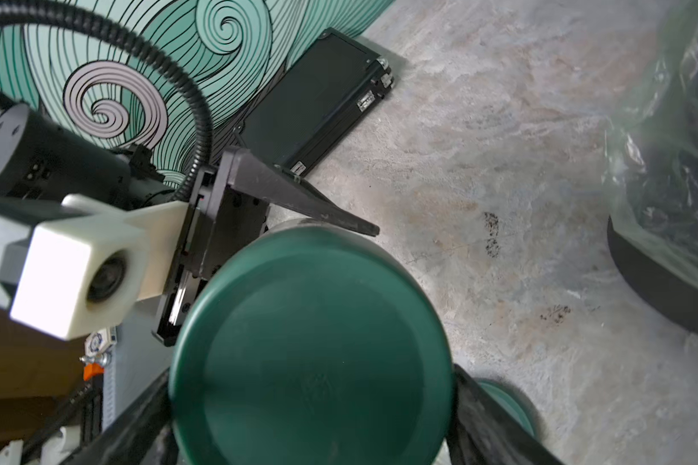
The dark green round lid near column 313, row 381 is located 15 millimetres from the end effector's fingertips.
